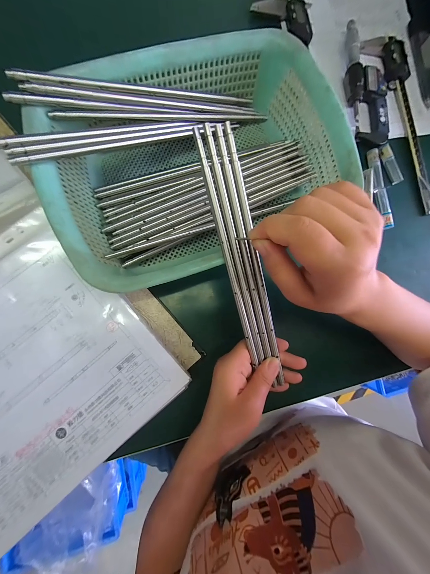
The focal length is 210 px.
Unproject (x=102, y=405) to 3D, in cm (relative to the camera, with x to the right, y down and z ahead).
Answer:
(-11.3, 11.9, 20.8)

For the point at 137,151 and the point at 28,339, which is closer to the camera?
the point at 28,339

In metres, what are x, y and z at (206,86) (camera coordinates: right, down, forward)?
(-0.010, -0.236, 0.245)

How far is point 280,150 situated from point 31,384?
0.373 meters

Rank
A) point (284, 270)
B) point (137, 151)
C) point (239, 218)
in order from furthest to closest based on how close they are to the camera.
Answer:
point (137, 151) → point (239, 218) → point (284, 270)

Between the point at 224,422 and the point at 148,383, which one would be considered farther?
the point at 148,383

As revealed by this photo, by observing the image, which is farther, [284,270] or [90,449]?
[90,449]

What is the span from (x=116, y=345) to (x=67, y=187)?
0.164m

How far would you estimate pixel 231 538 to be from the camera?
17.8 centimetres

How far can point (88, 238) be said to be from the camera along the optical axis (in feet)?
0.661

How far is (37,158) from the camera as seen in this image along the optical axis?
6.95 inches

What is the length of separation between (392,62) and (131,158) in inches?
15.85

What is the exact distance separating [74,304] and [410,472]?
12.64 inches

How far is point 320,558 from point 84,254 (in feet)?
0.957

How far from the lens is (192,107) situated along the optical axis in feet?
0.788

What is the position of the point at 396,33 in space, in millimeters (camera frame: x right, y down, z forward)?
(278, -388, 319)

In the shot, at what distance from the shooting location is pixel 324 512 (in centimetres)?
16.2

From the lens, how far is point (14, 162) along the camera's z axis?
0.561 feet

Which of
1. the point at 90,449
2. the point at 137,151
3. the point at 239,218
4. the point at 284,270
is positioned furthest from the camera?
the point at 137,151

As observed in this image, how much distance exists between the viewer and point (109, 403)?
0.684 ft

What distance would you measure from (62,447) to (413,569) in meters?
0.274

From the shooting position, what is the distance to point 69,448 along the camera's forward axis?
0.658 ft

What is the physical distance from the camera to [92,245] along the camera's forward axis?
0.662 ft
